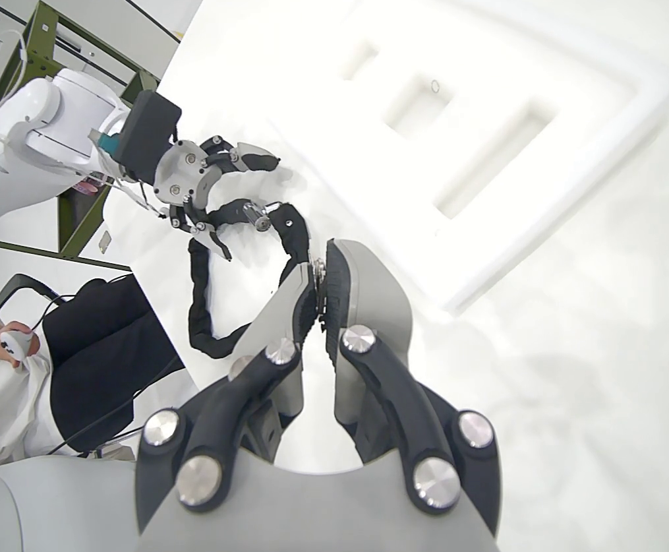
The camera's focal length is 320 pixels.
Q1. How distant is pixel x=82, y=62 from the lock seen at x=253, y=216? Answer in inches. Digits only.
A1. 71.8

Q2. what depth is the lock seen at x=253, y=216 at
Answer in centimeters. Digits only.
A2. 35.6

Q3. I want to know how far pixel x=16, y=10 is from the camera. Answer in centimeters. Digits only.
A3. 116.8

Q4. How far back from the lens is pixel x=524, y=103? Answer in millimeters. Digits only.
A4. 221

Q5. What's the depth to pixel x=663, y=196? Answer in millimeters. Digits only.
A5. 198

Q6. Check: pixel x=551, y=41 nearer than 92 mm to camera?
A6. No.

